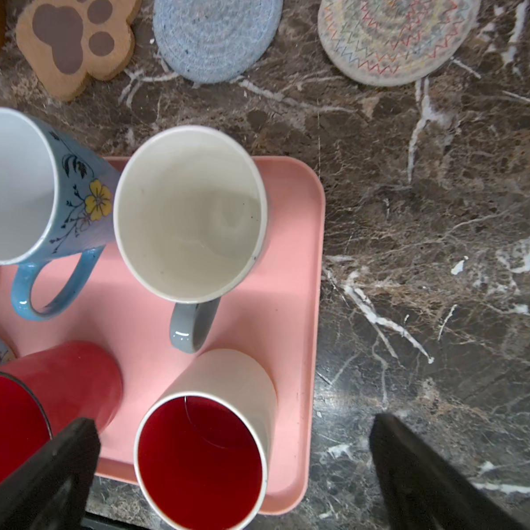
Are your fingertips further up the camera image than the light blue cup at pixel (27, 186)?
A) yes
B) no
B) no
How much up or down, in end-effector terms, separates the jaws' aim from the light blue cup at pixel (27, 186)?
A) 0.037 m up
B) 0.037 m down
A) 0.037 m up
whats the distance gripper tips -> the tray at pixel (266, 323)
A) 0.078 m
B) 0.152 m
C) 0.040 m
B) 0.152 m
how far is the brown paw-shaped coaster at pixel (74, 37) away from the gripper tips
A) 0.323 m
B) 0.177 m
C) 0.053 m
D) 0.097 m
A) 0.323 m
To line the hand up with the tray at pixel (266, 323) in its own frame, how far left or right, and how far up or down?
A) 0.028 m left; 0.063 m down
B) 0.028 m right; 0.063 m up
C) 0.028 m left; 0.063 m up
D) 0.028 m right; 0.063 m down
D) 0.028 m right; 0.063 m down
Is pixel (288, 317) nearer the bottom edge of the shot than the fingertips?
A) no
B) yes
A) no
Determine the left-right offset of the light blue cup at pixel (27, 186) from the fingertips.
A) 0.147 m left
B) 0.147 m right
A) 0.147 m left
